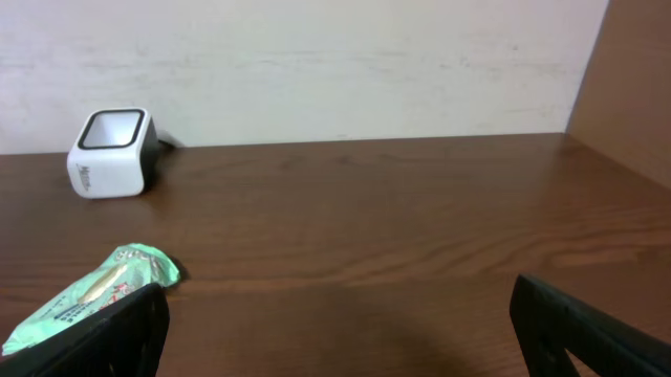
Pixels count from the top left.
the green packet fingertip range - 266 mm.
